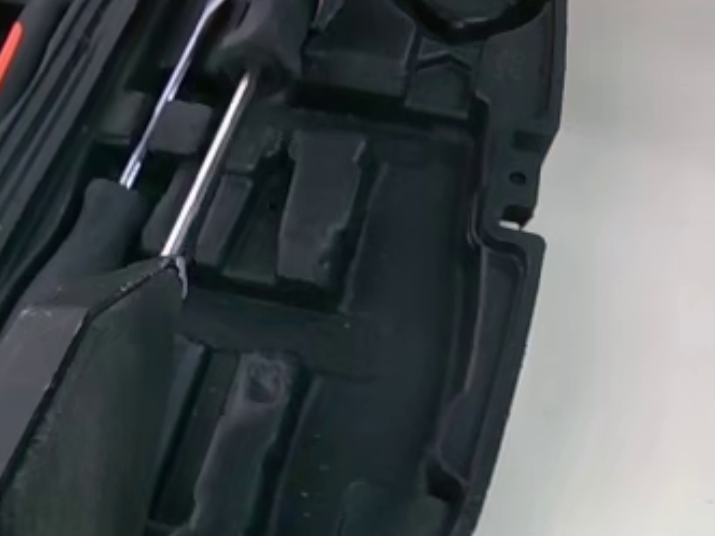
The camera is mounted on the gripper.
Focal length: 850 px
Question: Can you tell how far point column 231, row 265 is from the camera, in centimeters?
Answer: 23.9 centimeters

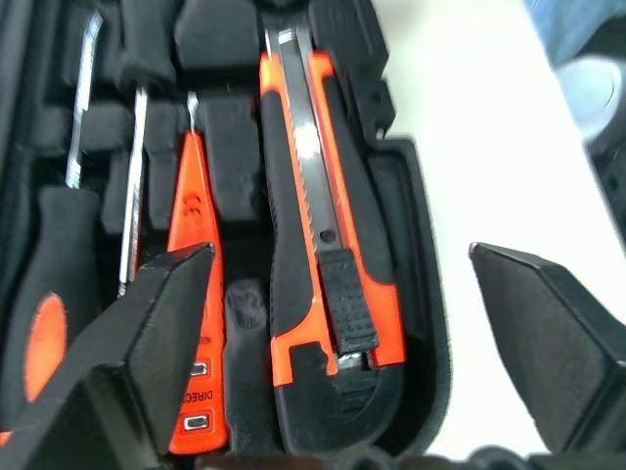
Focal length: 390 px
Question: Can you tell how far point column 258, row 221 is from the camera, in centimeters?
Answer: 13.7 centimeters

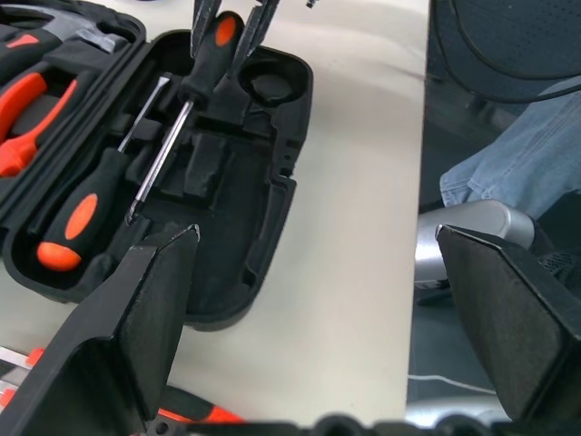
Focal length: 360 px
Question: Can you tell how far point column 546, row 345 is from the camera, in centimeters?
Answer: 6.2 centimeters

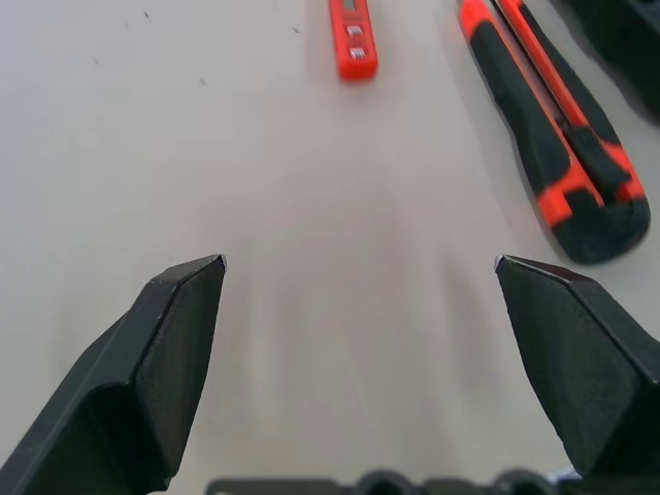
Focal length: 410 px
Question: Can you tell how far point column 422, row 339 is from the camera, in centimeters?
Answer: 13.8 centimeters

